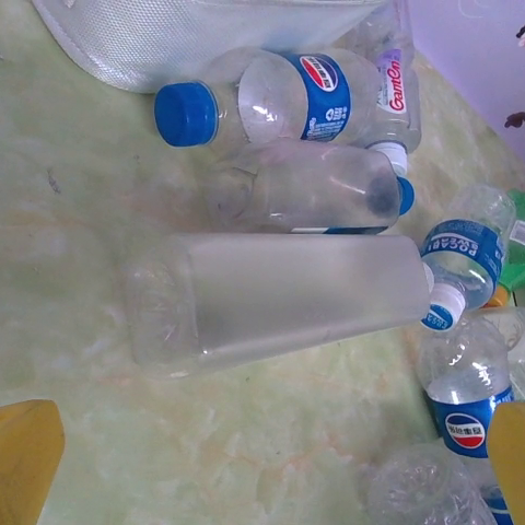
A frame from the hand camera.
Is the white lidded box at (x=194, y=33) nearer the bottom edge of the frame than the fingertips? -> No.
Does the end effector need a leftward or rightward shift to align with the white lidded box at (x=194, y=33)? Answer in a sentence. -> From the hand's current position, the white lidded box at (x=194, y=33) is to the left.
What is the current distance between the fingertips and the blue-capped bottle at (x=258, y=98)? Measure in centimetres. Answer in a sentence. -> The straight-line distance between the gripper tips and the blue-capped bottle at (x=258, y=98) is 17.2 centimetres.
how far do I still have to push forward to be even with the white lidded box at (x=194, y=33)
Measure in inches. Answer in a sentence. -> Looking down the gripper's axis, the fingertips are behind the white lidded box at (x=194, y=33) by 6.8 inches.
